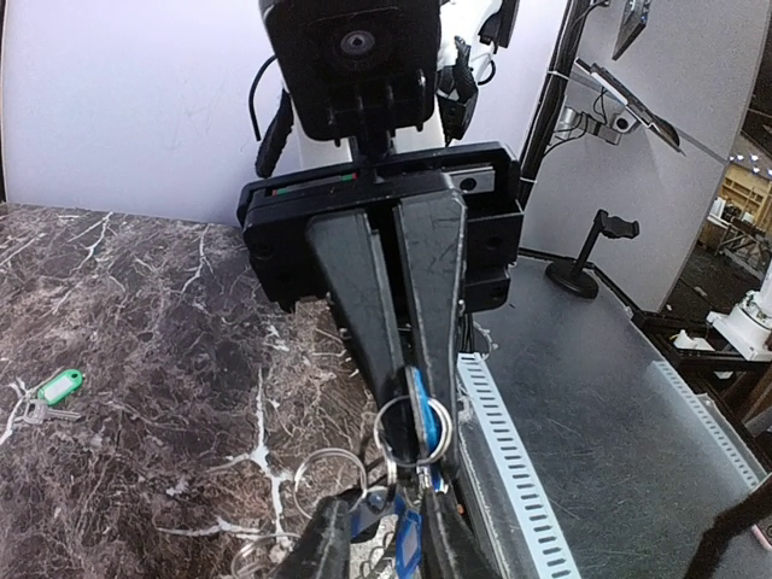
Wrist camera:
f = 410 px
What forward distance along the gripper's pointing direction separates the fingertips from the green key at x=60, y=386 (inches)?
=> 6.2 inches
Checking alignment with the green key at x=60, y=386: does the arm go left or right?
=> left
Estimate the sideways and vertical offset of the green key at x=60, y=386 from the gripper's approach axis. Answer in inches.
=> left 10.9 inches, then down 4.0 inches
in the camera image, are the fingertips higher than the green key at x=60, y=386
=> no
